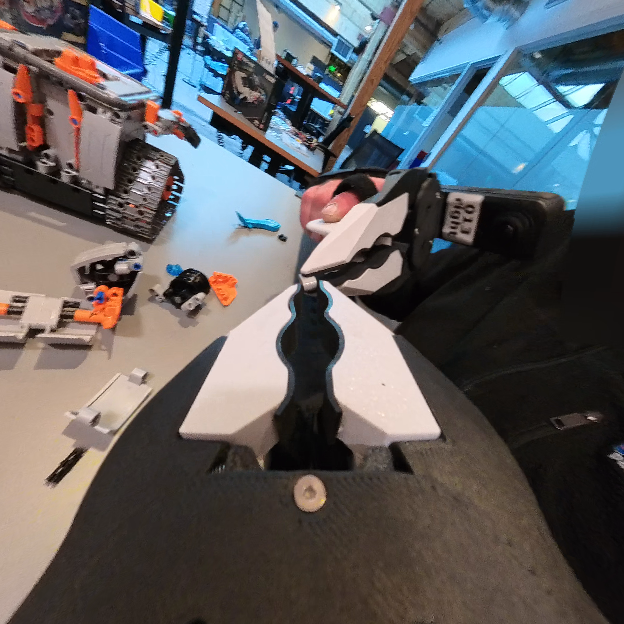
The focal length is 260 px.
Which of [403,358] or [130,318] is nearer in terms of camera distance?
[403,358]

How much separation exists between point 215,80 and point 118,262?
5611 mm

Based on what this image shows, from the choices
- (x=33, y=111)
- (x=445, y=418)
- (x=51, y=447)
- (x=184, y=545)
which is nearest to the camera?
(x=184, y=545)

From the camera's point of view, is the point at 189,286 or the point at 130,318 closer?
the point at 130,318

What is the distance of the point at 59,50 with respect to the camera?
0.704 ft

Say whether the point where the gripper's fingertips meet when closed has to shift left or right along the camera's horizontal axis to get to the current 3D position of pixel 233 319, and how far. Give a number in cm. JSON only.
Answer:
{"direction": "left", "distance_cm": 7.9}

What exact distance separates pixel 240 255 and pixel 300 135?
2.199m

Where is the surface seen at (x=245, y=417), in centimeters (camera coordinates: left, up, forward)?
(1.7, -2.7, 6.7)

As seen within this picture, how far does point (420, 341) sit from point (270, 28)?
240.3cm

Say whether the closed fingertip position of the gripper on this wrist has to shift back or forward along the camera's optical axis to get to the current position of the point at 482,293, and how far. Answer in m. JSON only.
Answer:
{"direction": "forward", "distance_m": 0.136}

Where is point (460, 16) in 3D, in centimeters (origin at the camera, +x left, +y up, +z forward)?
(-244.6, 488.5, 432.6)

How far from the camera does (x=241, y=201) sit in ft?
1.540

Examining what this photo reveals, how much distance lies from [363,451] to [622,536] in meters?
0.171

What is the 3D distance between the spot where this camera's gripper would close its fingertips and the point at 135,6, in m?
3.474

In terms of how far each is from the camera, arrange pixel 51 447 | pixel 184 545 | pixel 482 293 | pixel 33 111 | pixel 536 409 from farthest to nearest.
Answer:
1. pixel 482 293
2. pixel 33 111
3. pixel 536 409
4. pixel 51 447
5. pixel 184 545

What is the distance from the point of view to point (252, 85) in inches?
58.95

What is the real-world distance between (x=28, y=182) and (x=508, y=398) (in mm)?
423

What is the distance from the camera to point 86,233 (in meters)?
0.247

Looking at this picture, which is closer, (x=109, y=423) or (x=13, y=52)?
(x=109, y=423)

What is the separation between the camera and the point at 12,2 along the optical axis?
0.274 meters

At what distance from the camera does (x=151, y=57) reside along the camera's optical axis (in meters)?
3.151

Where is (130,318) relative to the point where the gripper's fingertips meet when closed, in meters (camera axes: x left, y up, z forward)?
(0.146, -0.021, 0.058)

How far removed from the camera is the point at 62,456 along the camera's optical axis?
0.137m

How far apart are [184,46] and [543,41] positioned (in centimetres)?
521.7

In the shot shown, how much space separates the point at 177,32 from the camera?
1.123 meters

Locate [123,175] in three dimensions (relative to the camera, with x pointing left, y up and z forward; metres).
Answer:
(0.176, 0.127, 0.245)

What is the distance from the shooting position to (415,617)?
36 mm
